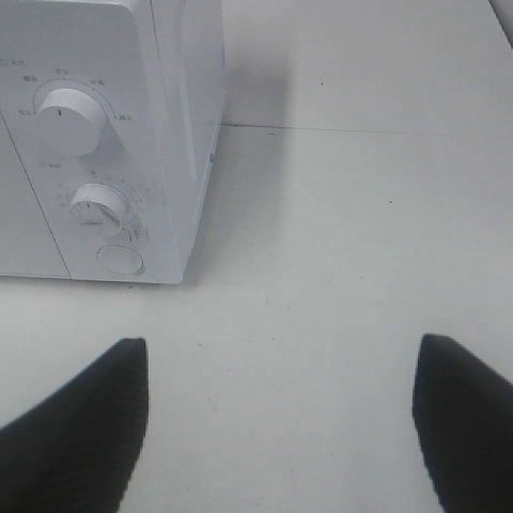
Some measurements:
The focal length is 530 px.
Looking down the gripper's axis, the fingertips are behind the round button at (72, 120) by 21.1 cm.
In the wrist camera view, aligning the jaws with the round button at (72, 120) takes a move of 11.5 cm to the left and 2.4 cm up.
